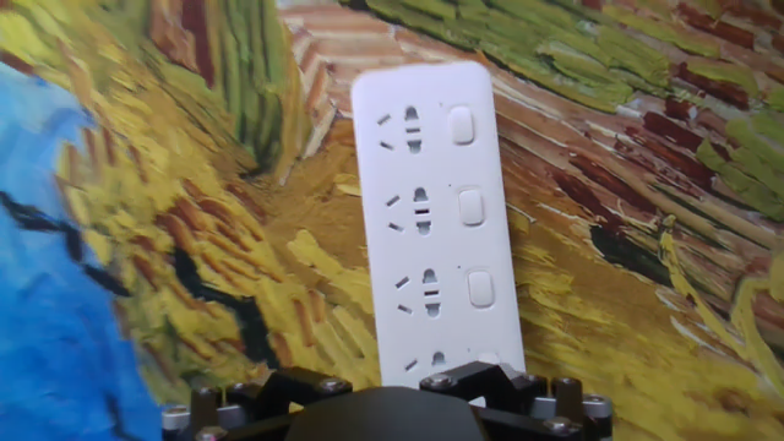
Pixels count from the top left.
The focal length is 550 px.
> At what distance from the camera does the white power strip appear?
11.0 in
